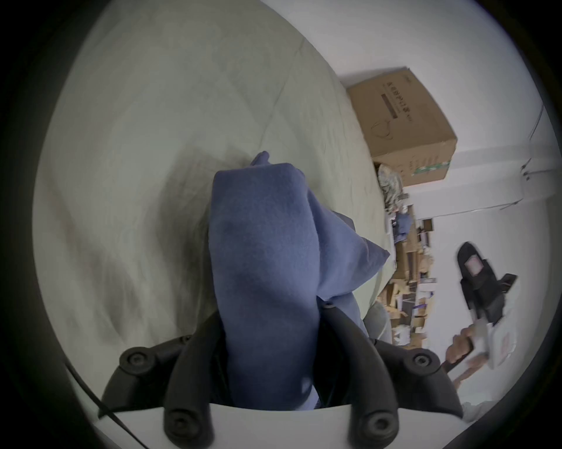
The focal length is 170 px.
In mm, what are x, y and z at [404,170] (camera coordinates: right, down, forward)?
(716, -319, 766)

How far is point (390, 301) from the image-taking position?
1073 mm

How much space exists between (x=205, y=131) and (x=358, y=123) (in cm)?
84.1

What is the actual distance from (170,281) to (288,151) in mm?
156

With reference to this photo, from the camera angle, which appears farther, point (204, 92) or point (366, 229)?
point (366, 229)

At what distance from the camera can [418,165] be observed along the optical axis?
0.685 meters

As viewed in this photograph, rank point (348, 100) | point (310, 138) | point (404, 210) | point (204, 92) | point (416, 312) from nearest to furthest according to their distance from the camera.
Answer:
point (204, 92), point (310, 138), point (348, 100), point (404, 210), point (416, 312)

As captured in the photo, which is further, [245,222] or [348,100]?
[348,100]

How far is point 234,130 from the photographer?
113 millimetres

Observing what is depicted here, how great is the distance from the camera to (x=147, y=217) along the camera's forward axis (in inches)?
2.61

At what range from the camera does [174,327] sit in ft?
0.222

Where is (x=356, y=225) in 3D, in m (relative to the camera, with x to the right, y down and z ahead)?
(0.148, 0.002, 0.307)

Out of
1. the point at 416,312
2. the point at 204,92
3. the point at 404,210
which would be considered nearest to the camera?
the point at 204,92

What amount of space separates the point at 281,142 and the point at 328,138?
0.498 feet

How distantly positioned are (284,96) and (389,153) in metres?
0.722

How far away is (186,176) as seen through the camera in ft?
0.277

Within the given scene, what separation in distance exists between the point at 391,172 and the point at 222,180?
930mm

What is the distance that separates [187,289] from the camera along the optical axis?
79 mm

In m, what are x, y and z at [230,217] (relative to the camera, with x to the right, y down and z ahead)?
(-0.025, -0.003, 0.079)

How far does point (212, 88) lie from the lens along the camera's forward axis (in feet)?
0.318

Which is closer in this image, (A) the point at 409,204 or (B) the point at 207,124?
(B) the point at 207,124

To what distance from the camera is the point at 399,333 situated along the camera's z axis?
1.548 m

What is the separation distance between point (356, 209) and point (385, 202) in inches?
22.42
